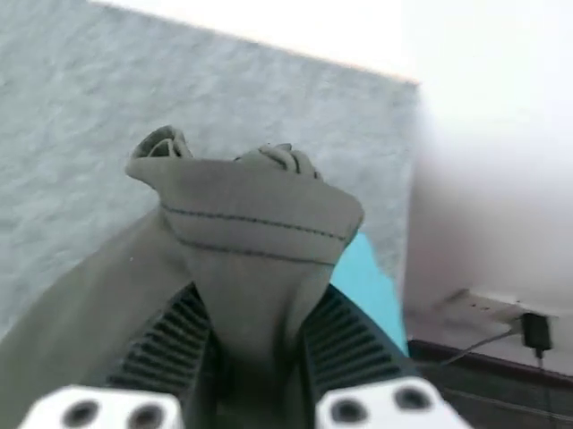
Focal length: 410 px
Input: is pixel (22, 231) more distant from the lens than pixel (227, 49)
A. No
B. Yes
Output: A
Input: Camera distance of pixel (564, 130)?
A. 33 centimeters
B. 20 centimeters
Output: A
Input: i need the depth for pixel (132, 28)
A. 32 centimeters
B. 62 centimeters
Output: A
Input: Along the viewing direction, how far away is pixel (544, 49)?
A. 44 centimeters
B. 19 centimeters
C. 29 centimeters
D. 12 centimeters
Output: C
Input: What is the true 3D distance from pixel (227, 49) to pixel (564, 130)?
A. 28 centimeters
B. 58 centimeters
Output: A
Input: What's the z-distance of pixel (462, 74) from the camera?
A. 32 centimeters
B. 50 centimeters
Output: A
